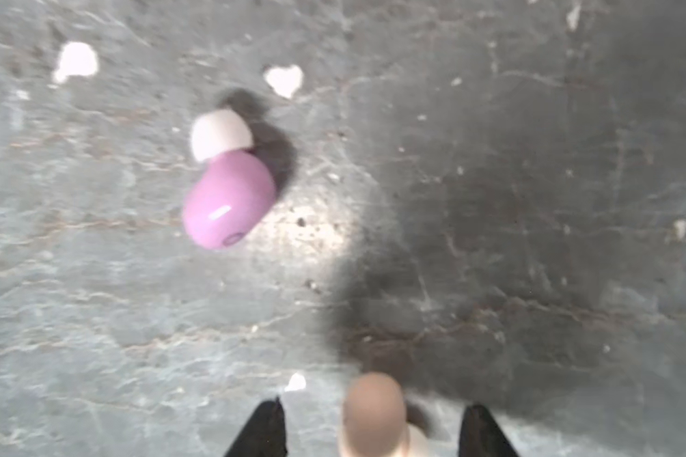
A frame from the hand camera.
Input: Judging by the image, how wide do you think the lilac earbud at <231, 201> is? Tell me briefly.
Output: The breadth of the lilac earbud at <231, 201> is about 14 mm.
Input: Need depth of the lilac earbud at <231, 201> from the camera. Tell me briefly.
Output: From the viewpoint of this photo, the lilac earbud at <231, 201> is 92 mm away.
